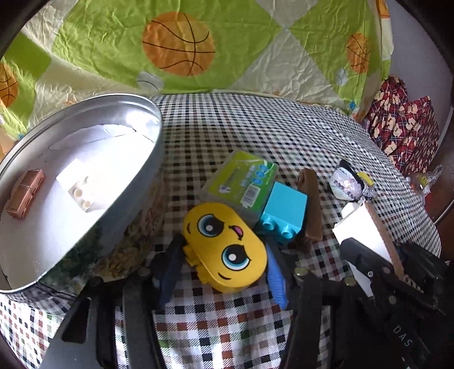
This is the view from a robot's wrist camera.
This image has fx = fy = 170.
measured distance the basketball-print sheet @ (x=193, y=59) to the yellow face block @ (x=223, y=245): 37 centimetres.
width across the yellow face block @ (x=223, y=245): 4 centimetres.
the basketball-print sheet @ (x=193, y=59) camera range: 29 centimetres.
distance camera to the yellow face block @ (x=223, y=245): 10 centimetres.
